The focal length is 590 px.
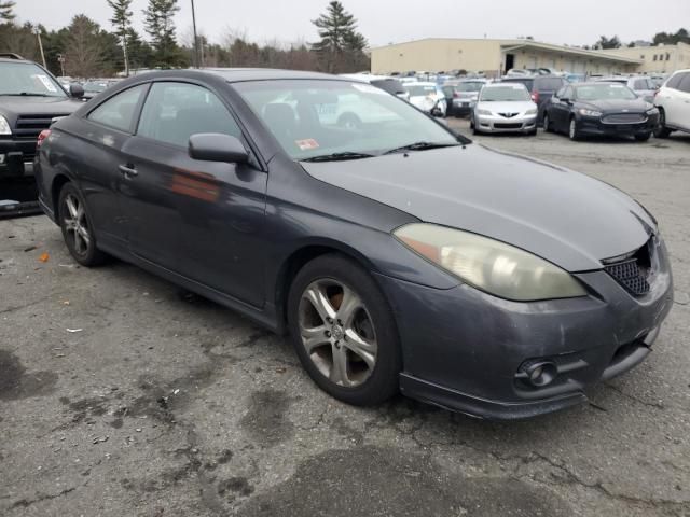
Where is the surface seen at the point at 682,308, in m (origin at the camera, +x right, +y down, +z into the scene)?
(2.21, 0.33, 3.88)

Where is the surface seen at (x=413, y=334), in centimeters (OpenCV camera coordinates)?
(28, 31, 241)

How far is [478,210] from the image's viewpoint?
2506 millimetres

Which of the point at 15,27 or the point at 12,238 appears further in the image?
the point at 15,27

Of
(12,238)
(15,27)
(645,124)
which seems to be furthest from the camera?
(15,27)

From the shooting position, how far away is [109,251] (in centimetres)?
438

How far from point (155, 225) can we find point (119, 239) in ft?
2.05

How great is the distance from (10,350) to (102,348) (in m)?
0.54

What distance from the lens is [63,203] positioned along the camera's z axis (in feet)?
16.0

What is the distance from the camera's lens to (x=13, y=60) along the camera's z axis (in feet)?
26.9

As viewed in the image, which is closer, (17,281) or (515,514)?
(515,514)

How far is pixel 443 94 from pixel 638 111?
10.1m

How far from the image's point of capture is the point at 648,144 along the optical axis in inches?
552

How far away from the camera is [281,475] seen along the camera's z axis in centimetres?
235

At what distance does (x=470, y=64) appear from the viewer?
77562 mm

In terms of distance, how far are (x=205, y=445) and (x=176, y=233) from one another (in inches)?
56.3

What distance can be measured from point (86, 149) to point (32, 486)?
2.76m

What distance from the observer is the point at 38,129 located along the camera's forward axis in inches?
267

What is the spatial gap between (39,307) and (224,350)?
158cm

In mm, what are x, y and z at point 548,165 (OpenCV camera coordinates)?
(1197, -549, 3492)

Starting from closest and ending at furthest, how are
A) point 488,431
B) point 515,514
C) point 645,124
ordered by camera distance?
point 515,514 < point 488,431 < point 645,124

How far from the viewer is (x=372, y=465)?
2404mm

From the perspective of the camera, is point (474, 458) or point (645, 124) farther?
point (645, 124)
